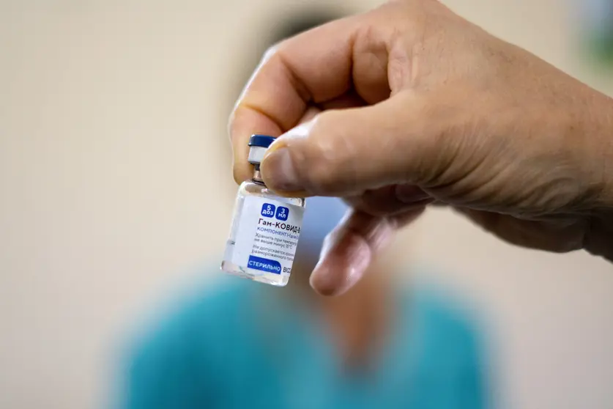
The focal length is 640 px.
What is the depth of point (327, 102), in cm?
23.1
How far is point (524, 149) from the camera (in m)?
0.156
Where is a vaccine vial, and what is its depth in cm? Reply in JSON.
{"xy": [262, 227], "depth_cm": 17.0}
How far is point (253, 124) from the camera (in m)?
0.205
